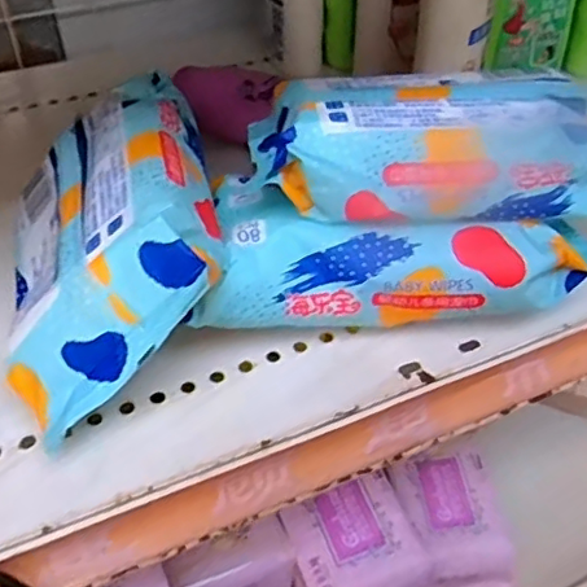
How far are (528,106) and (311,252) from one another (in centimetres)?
11.1

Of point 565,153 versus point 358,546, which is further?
point 358,546

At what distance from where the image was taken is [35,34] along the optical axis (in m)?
0.536

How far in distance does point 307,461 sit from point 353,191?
0.110 meters

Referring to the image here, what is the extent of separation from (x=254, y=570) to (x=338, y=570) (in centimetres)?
4.8

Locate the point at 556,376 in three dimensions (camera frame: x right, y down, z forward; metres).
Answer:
(0.120, 0.037, 0.326)

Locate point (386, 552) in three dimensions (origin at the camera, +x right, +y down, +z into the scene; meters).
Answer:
(0.056, 0.150, 0.433)

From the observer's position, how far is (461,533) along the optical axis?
50.2 centimetres

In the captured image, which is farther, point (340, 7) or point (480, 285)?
point (340, 7)

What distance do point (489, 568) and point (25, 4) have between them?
514mm

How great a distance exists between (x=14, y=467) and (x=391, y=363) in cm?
15.2

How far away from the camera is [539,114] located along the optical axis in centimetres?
29.1

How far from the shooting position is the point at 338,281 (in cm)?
28.5

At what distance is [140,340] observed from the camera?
24.9 cm

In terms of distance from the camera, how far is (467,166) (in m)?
0.279

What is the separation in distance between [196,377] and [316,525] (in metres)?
0.176

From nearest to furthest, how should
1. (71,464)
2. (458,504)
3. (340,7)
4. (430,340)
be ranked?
(71,464) → (430,340) → (340,7) → (458,504)

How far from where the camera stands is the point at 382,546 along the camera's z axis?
43.5cm

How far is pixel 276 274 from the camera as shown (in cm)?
28.3

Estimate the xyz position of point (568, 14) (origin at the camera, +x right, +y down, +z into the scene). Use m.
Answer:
(0.174, -0.177, 0.436)

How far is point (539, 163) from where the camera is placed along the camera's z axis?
283 mm

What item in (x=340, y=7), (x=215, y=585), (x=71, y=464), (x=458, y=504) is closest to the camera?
(x=71, y=464)

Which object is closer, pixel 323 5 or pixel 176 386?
pixel 176 386
